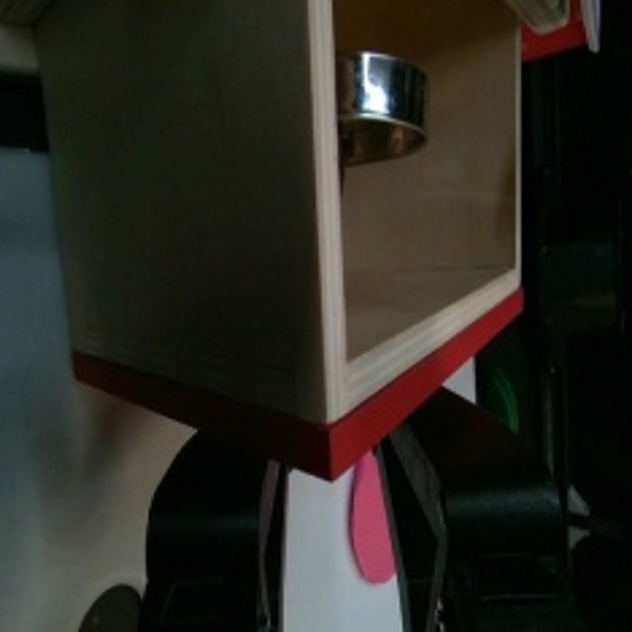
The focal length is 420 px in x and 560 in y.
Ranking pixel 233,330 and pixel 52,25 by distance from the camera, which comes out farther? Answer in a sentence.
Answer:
I'd go with pixel 52,25.
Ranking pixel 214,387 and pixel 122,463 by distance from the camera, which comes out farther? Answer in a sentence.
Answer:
I'd go with pixel 122,463.
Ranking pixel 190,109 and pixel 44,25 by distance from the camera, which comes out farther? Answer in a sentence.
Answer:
I'd go with pixel 44,25.
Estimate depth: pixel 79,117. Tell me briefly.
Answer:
9.6 cm from the camera.
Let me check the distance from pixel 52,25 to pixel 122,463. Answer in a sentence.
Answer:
I'd say 9.0 cm.
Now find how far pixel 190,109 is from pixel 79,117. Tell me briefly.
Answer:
Looks like 4.1 cm.
